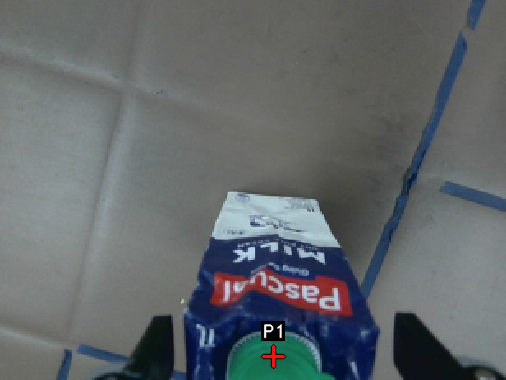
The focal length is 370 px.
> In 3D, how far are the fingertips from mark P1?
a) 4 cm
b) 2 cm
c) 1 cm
a
